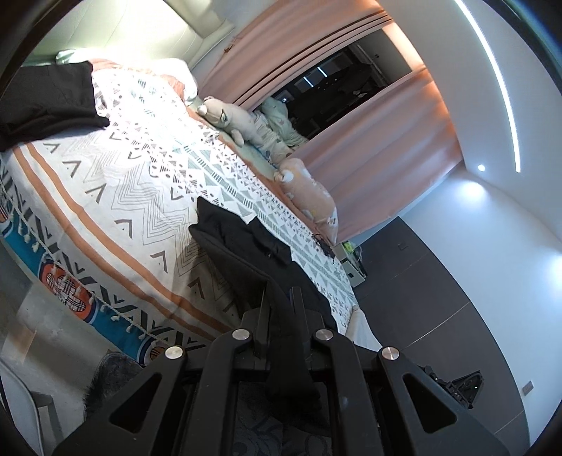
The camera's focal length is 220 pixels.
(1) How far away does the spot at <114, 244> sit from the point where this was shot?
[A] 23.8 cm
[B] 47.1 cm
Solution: [A] 23.8 cm
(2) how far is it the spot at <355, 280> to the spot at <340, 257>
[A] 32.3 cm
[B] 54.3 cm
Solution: [A] 32.3 cm
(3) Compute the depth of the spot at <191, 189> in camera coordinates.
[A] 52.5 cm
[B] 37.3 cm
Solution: [A] 52.5 cm
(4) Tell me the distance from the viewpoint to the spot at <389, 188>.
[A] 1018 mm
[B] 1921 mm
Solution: [B] 1921 mm
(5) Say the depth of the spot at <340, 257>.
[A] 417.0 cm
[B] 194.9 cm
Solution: [B] 194.9 cm
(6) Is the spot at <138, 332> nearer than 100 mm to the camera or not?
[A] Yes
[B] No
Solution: [B] No
